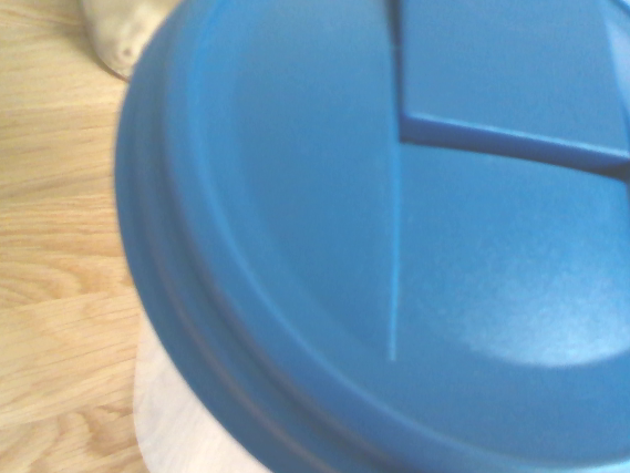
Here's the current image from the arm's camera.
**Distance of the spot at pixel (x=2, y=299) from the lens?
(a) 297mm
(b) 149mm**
a

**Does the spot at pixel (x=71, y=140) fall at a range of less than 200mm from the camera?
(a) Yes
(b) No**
b

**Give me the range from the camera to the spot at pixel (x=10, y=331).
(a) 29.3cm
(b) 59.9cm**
a

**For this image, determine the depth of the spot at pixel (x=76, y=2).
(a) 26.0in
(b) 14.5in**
b

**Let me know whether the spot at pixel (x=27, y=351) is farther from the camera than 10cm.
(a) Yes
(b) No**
a

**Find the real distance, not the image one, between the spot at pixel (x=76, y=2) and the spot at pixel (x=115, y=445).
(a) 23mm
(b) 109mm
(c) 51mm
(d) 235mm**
d

